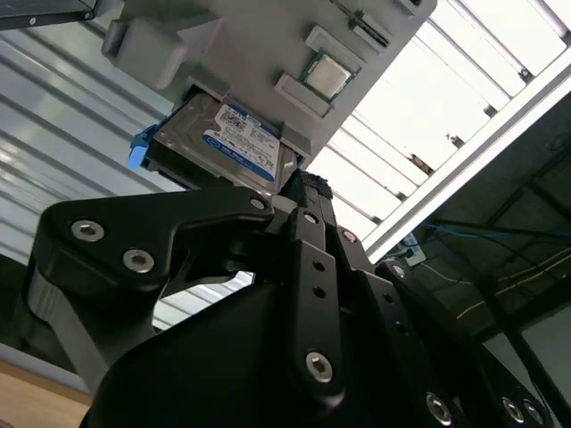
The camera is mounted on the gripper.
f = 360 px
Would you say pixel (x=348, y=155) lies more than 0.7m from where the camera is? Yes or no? No.
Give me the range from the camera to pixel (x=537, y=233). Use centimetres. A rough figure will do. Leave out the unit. 113
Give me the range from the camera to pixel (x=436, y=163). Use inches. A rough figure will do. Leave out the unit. 15
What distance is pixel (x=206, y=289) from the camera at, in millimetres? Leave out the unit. 486
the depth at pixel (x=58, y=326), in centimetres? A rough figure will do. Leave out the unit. 7
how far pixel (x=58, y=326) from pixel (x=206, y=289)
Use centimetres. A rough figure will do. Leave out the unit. 43
